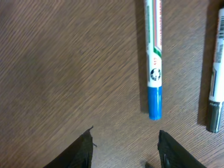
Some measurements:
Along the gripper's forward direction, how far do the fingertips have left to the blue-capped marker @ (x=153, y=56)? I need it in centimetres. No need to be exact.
Roughly 8 centimetres.
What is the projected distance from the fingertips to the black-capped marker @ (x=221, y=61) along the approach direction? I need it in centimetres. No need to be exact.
Roughly 8 centimetres.
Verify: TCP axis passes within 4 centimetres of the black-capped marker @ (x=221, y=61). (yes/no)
No.
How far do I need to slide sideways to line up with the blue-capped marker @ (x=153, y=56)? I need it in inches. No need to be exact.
Right by 1 inch.
